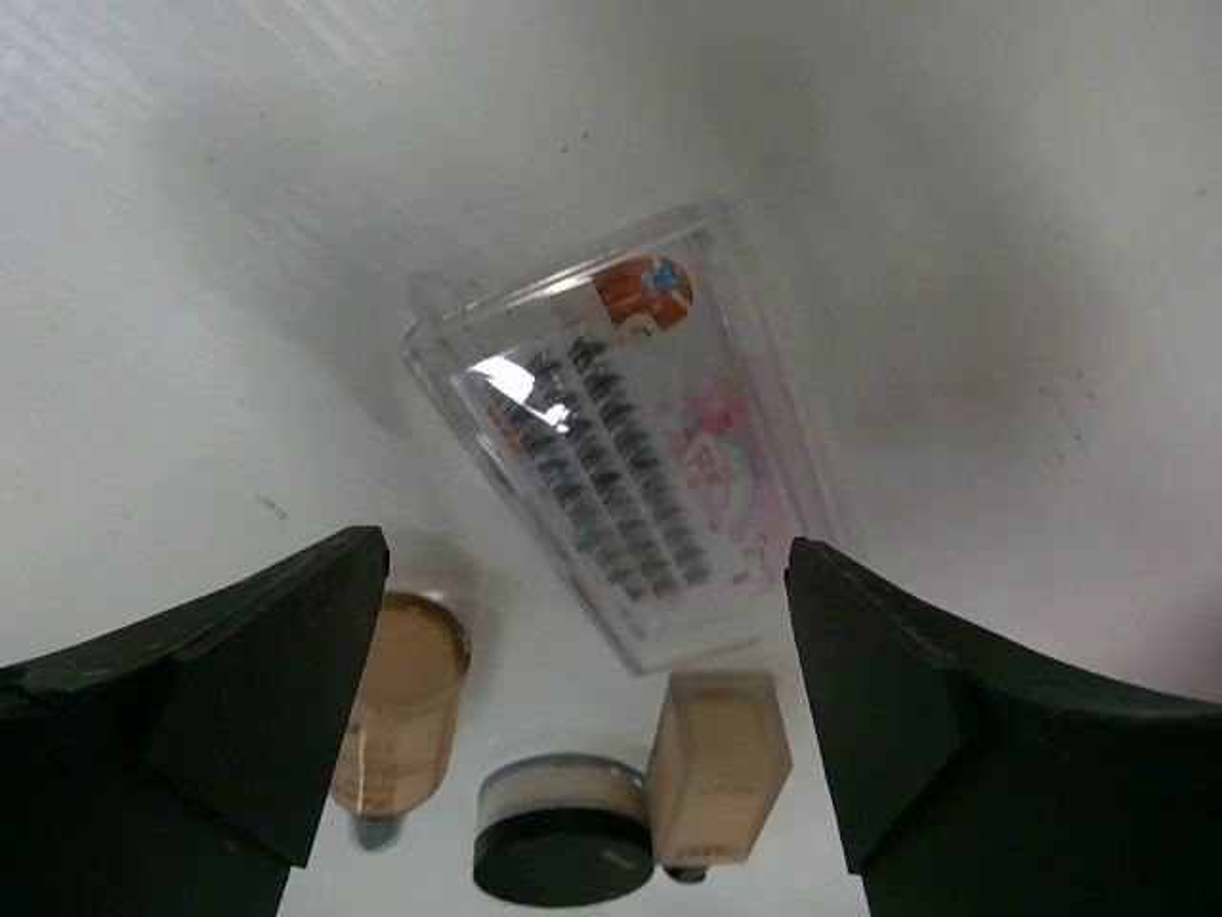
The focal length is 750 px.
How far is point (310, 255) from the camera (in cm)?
13.3
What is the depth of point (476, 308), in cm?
14.2
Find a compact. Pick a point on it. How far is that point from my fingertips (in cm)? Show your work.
Where the fingertips would meet: pixel (580, 549), depth: about 14.9 cm
Compact: pixel (562, 841), depth: about 23.5 cm
Forward = object depth - fingertip depth = 23.5 - 14.9 = 8.6 cm
Right of the fingertips: about -0.9 cm
Down from the fingertips: about 10.2 cm
Total distance = sqrt(forward^2 + right^2 + down^2) = sqrt(8.6^2 + (-0.9)^2 + 10.2^2) = 13.4 cm
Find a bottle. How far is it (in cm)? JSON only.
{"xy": [718, 763], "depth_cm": 20.7}
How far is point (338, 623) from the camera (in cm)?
12.8
